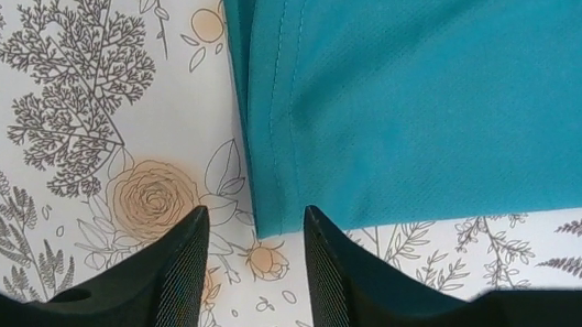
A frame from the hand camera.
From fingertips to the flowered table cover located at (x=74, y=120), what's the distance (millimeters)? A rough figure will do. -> about 85 millimeters
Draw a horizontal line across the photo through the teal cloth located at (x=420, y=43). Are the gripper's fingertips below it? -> yes
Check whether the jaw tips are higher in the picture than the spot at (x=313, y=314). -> yes
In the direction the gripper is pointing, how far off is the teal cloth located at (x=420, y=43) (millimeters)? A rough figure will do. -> about 55 millimeters
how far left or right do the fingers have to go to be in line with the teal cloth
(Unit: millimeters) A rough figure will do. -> right: 61 millimeters
